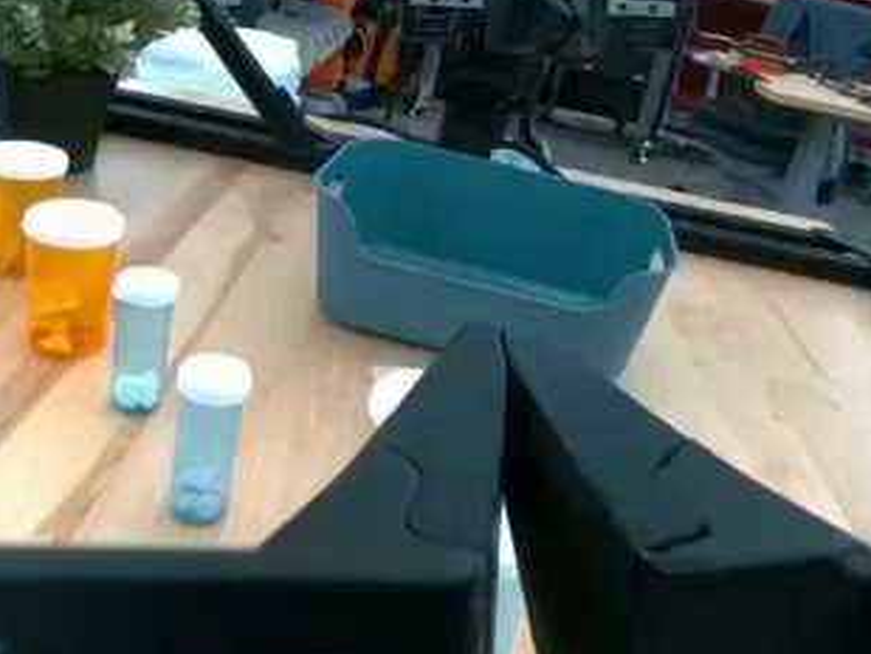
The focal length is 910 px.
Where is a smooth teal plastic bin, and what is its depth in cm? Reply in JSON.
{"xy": [466, 241], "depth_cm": 61.0}
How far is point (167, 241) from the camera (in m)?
0.585
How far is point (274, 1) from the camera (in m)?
3.054
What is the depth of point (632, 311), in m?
0.474
